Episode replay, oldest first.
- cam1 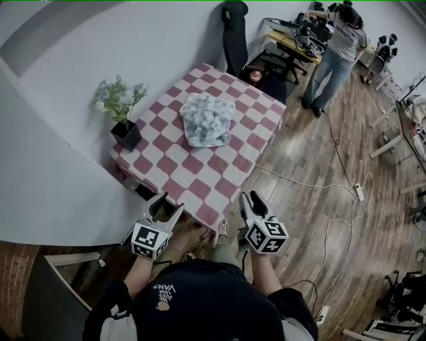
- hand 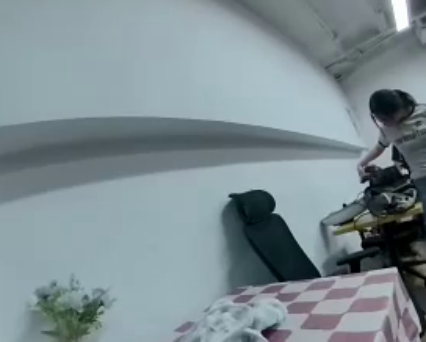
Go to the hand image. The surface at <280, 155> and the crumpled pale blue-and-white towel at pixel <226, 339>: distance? 1597 mm
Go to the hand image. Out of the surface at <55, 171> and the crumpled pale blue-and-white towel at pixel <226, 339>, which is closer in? the crumpled pale blue-and-white towel at pixel <226, 339>
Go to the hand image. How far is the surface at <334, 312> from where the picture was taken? 419 mm
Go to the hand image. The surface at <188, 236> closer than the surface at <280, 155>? yes
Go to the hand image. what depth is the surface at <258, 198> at 1193 mm
